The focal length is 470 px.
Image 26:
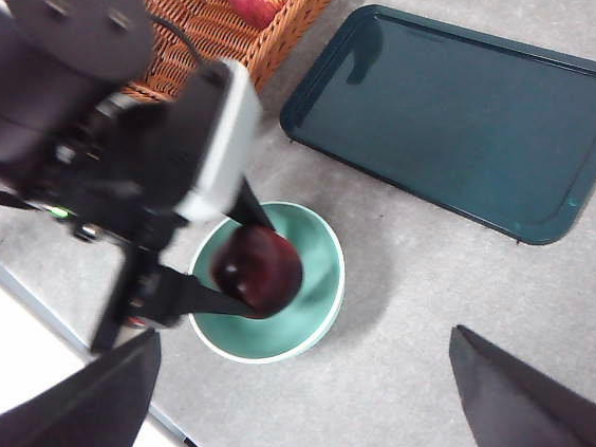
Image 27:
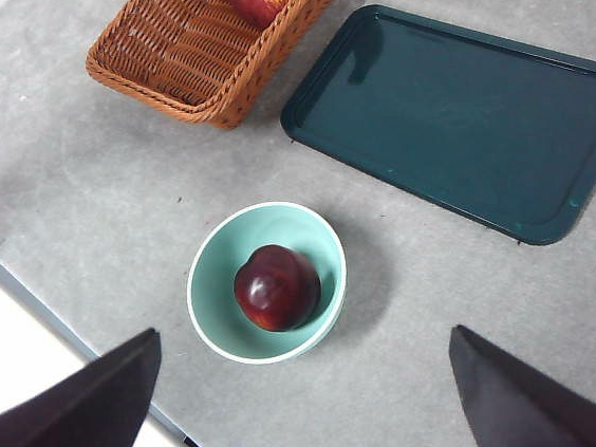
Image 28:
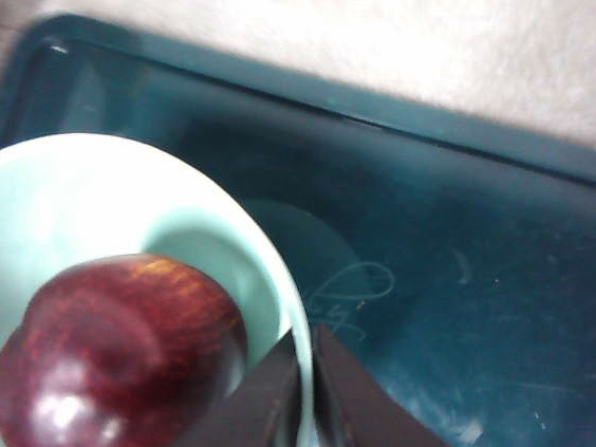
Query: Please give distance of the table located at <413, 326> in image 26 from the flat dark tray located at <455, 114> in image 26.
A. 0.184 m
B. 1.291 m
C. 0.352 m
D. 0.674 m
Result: A. 0.184 m
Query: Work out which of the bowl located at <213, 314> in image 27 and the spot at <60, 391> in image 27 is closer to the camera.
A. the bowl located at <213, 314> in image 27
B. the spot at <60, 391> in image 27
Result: B. the spot at <60, 391> in image 27
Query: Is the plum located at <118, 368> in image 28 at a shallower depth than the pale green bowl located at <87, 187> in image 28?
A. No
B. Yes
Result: B. Yes
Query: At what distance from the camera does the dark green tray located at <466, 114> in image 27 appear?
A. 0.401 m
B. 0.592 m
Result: A. 0.401 m
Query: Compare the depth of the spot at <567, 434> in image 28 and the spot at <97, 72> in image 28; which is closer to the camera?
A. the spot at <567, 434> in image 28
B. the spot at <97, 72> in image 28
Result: A. the spot at <567, 434> in image 28
